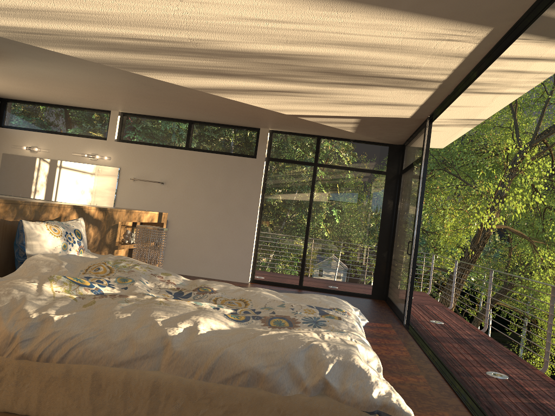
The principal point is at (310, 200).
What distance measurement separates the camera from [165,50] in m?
3.33

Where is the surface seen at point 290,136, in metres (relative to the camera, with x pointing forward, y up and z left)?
(7.76, 1.04, 0.34)

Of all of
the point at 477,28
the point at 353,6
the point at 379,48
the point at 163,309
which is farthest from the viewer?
the point at 379,48

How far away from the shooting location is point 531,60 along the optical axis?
383 centimetres

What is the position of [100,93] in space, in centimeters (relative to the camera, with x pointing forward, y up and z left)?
(557, 124, 245)

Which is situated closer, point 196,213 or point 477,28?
point 477,28

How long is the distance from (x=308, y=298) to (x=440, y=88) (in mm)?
2597

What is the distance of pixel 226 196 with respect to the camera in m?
7.63

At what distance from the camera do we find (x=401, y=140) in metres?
7.26

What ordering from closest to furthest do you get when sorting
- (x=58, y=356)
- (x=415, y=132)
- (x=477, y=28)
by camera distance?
1. (x=58, y=356)
2. (x=477, y=28)
3. (x=415, y=132)

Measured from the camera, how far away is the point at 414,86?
4.41 meters

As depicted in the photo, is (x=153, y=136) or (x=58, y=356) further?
(x=153, y=136)

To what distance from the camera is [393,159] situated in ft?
25.2

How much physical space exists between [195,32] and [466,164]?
14098 mm

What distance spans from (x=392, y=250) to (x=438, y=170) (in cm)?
559

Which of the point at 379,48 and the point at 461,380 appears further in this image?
the point at 461,380

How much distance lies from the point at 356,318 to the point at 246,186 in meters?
5.15

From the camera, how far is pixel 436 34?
320 cm

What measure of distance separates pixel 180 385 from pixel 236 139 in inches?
251

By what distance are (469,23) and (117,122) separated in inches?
247

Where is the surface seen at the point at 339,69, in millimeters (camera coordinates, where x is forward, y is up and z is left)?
(3850, 1060, -230)

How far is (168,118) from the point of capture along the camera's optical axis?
308 inches

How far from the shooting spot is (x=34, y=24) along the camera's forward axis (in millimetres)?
2854
